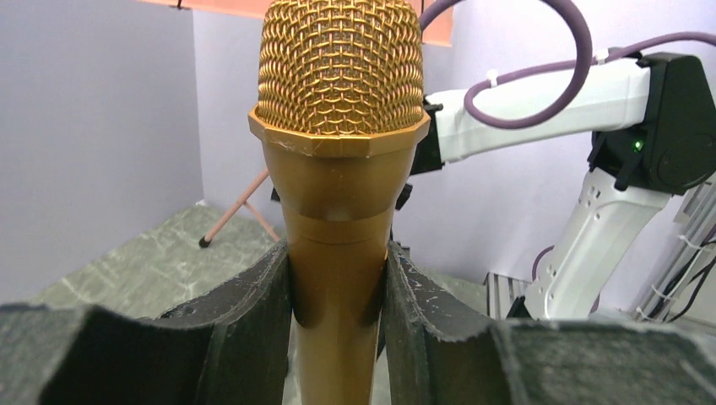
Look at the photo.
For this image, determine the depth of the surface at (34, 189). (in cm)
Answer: 54.2
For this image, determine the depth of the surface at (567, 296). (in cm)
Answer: 41.1
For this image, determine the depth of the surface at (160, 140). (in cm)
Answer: 74.7
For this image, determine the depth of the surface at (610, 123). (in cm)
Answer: 31.8
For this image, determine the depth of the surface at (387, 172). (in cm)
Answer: 9.6
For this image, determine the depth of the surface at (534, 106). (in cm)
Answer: 31.4
